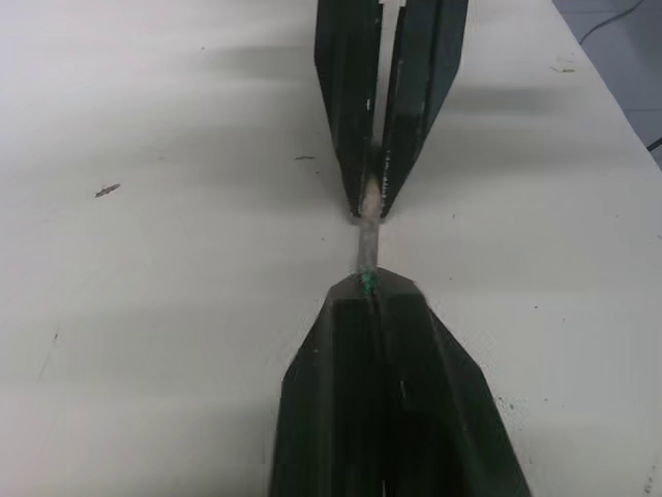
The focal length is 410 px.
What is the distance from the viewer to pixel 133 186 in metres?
0.12

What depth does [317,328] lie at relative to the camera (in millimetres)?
72

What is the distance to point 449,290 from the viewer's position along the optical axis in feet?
0.32

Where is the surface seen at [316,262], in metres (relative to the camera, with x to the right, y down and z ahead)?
(-0.004, 0.004, 0.103)

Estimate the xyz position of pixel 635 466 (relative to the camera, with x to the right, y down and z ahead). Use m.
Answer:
(0.059, 0.042, 0.077)

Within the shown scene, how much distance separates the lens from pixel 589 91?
0.434ft

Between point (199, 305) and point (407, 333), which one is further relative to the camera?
point (199, 305)

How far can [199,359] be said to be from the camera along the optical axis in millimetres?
91

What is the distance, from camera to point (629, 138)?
12.1 cm

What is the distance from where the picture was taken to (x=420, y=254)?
0.10m

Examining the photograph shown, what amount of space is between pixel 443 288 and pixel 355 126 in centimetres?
4.4

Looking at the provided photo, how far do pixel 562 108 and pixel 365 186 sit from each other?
0.249ft

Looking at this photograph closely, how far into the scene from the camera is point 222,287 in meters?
0.10

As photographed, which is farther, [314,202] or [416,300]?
[314,202]

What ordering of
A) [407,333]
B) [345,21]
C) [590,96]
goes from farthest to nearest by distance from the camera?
[590,96]
[345,21]
[407,333]

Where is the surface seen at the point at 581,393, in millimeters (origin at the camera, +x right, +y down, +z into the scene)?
(53, 31, 85)

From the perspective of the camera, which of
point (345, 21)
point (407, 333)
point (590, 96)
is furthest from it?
point (590, 96)

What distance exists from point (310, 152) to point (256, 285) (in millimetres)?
44

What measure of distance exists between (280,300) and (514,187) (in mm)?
71

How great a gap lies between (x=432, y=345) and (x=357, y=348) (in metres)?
0.01

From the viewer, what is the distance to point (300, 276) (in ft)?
0.33

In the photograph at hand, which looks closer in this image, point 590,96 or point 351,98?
point 351,98
